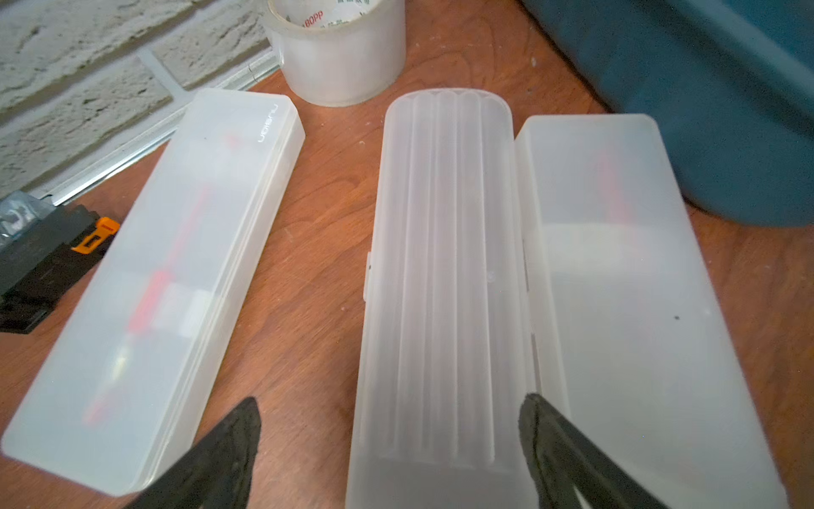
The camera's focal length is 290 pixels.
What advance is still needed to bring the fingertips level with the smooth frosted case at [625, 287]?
Something like 5.0 cm.
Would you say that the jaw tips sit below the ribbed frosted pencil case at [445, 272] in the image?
Yes.
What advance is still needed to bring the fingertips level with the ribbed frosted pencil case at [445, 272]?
Something like 6.1 cm.
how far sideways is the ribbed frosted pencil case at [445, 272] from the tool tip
Should be 2.5 cm right.
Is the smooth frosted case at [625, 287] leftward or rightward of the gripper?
Right, that's it.
